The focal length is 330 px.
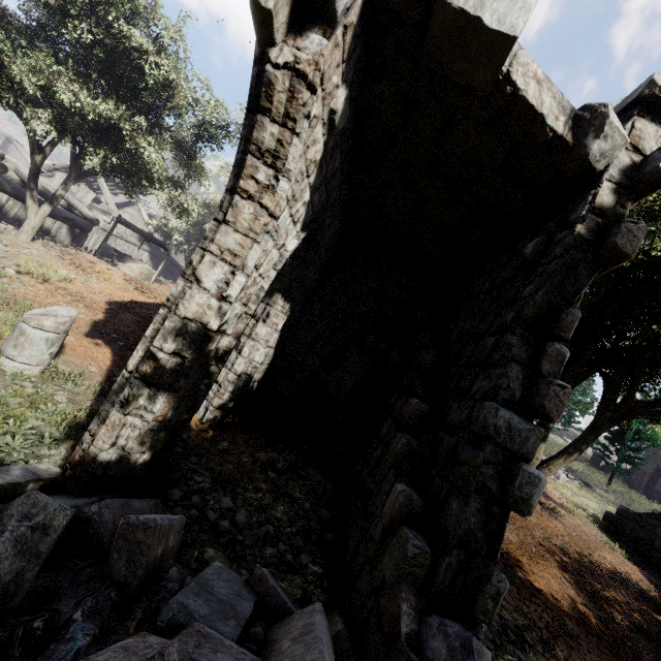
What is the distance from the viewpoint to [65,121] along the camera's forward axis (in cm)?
841

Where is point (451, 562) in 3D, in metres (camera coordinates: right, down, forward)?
(0.95, 1.82, 2.59)

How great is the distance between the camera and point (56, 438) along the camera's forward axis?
151 inches

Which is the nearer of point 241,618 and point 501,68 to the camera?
point 241,618

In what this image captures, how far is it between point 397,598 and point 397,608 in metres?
0.07

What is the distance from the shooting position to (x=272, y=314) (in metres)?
6.07

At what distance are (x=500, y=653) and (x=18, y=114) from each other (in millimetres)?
14278

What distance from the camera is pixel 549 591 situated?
231 inches

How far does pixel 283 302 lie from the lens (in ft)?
20.2

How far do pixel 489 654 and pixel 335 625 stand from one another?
48.6 inches

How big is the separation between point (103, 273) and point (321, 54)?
1005cm

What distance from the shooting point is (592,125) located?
330 centimetres

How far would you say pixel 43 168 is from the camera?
2253cm

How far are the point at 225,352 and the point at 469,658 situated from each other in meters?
3.51

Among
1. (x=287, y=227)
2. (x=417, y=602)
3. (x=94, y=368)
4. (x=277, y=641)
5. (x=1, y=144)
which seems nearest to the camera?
(x=277, y=641)

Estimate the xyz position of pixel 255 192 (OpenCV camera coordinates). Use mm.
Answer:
(-705, -1299, 3113)

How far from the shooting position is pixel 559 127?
3.35 metres

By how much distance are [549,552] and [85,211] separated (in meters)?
22.5

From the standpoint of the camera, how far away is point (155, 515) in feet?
8.82

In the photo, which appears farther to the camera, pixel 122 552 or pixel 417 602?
pixel 417 602

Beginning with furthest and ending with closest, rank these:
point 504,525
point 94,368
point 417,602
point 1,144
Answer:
point 1,144
point 94,368
point 504,525
point 417,602

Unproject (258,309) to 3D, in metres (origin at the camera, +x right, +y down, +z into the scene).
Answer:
(-1.34, -0.40, 6.17)

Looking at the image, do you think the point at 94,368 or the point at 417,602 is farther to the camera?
the point at 94,368
